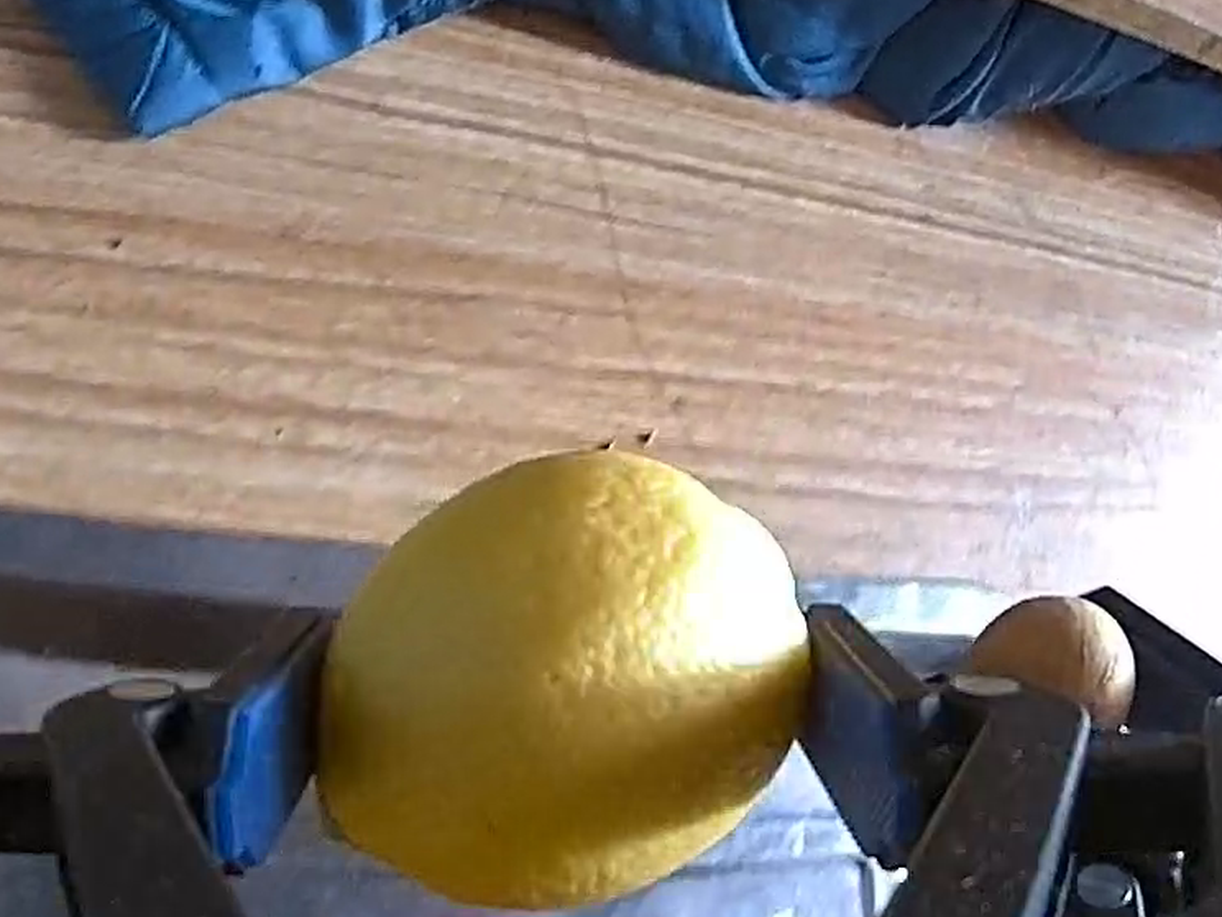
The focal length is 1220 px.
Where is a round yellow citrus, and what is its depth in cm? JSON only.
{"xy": [565, 679], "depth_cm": 11.3}
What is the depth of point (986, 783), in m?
0.08
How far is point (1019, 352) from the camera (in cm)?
27.5
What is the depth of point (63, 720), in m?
0.09
